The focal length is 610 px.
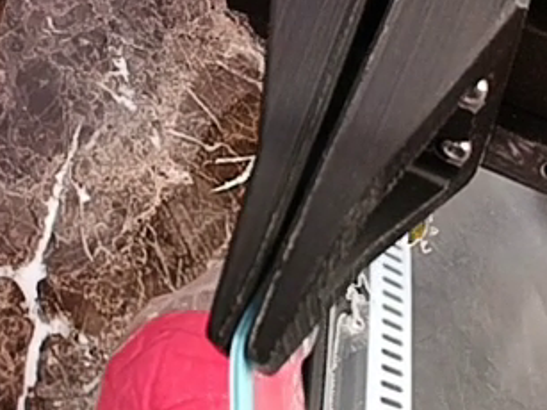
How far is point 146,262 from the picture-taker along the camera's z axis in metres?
0.308

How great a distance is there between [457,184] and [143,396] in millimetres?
90

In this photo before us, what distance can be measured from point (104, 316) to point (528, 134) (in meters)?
0.213

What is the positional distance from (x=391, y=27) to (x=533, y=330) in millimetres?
465

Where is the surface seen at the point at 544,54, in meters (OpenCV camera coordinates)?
(0.056, -0.031, 0.115)

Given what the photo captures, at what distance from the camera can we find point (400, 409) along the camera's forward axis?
0.353 m

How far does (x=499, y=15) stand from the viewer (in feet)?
0.303

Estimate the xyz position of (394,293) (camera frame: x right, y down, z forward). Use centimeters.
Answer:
(8.2, 5.9, 40.4)

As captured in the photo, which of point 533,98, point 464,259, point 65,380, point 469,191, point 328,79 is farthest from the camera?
point 469,191

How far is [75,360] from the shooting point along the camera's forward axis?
0.258 meters

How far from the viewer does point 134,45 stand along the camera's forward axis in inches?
15.28

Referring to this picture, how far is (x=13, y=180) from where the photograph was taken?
0.286 meters

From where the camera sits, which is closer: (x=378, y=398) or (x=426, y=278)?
(x=378, y=398)

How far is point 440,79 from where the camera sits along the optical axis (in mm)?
94

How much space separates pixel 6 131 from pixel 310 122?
0.809ft

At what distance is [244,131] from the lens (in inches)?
16.00

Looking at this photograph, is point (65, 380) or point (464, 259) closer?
point (65, 380)

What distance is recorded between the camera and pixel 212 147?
37.9 centimetres

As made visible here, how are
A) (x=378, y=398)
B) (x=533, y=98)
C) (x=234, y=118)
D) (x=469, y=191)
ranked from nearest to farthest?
1. (x=533, y=98)
2. (x=378, y=398)
3. (x=234, y=118)
4. (x=469, y=191)

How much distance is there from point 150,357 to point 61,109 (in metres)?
0.218

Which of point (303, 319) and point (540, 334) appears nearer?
point (303, 319)

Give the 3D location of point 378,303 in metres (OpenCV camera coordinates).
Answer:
(0.068, 0.063, 0.389)

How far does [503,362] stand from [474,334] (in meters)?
0.037
